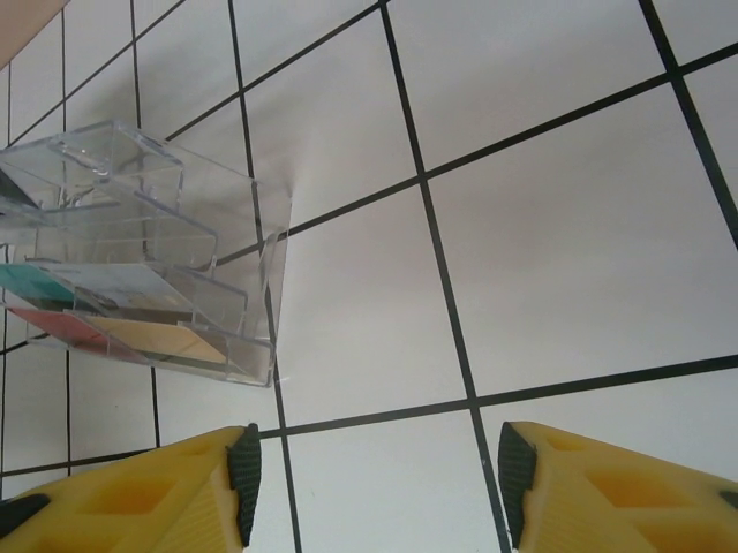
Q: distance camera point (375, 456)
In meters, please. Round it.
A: 0.20
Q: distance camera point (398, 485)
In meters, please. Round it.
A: 0.19
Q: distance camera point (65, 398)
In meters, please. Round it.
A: 0.33
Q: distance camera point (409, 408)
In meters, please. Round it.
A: 0.19
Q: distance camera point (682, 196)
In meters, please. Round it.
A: 0.15
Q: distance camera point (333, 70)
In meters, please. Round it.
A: 0.24
